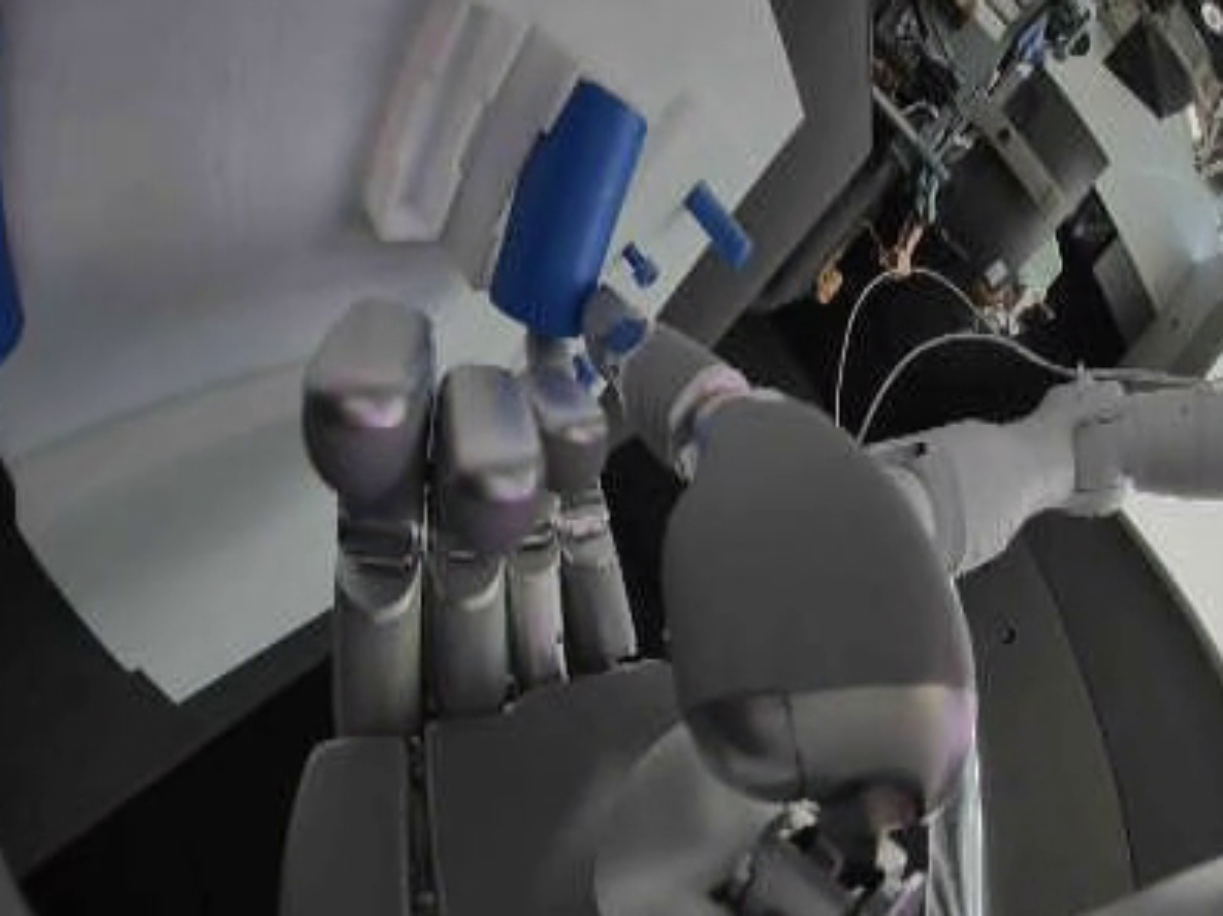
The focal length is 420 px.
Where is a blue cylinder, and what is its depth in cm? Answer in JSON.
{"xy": [577, 177], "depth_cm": 10.9}
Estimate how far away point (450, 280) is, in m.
0.145
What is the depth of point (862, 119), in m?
0.377
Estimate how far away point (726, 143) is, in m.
0.218
